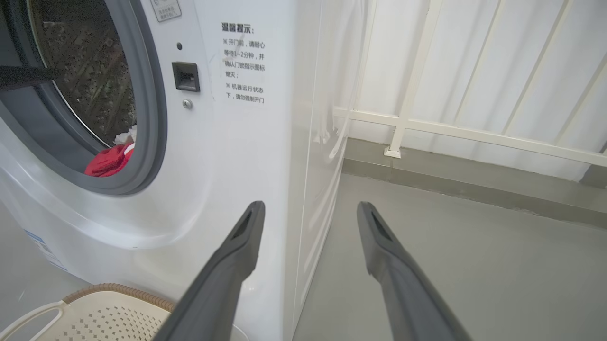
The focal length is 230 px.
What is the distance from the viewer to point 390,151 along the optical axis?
1.00m

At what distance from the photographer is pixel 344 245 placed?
64.4 centimetres

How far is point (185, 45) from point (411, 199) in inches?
35.49

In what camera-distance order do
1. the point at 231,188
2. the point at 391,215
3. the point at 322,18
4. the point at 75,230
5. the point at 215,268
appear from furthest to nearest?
the point at 391,215 → the point at 75,230 → the point at 231,188 → the point at 322,18 → the point at 215,268

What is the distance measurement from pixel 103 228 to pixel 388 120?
0.93 m

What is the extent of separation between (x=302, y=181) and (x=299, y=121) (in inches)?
2.63

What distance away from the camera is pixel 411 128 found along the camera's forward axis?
36.40 inches

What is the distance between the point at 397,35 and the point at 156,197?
92.8 cm

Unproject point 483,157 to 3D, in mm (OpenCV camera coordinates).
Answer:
(823, -61, 1016)

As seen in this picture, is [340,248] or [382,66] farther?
[382,66]

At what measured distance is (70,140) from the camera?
0.34 meters

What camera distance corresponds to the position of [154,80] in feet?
0.63

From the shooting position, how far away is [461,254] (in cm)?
65.1

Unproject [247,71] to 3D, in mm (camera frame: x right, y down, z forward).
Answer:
(-34, -63, 145)

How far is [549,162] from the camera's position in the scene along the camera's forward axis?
3.099 ft

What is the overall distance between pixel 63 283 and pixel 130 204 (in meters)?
0.41

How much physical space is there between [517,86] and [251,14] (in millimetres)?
1076

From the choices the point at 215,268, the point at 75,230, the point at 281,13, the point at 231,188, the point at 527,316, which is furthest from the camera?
the point at 527,316

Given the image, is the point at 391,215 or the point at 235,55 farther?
the point at 391,215

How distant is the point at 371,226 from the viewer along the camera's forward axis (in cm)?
8.2

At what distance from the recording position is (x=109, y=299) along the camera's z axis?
13.68 inches

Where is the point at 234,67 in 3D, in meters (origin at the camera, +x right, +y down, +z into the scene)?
(-0.043, -0.066, 0.146)

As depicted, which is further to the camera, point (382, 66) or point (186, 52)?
point (382, 66)
